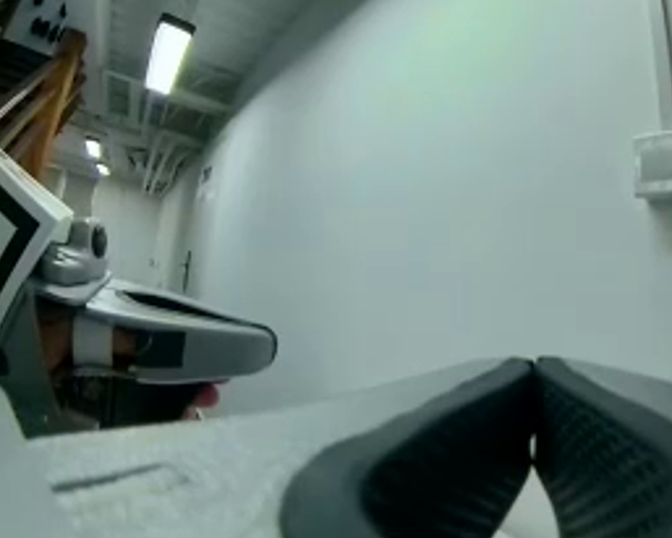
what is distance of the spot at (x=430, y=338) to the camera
approximately 81.0 centimeters
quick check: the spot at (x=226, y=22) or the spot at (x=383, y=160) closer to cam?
the spot at (x=383, y=160)
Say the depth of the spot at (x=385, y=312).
approximately 95.9 centimeters
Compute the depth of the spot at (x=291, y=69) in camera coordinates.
approximately 201.3 centimeters
